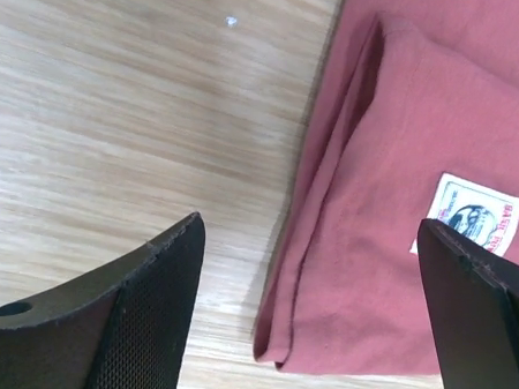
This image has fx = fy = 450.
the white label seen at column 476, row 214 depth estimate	212 mm.
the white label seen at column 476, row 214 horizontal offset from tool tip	Right by 75 mm.
